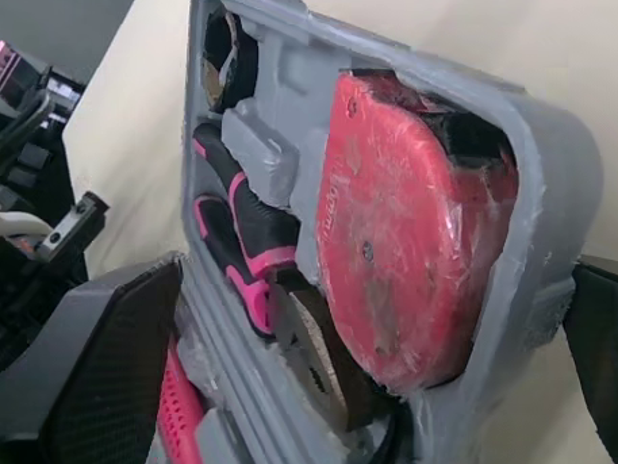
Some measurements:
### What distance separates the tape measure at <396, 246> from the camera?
0.095 m.

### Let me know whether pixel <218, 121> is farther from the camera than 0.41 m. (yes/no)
No.

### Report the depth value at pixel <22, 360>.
0.064 m.

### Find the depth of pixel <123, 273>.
0.086 m.

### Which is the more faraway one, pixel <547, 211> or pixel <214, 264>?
Pixel <214, 264>.

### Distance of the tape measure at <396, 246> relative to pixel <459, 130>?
0.023 m.

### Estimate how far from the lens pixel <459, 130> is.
0.089 m.

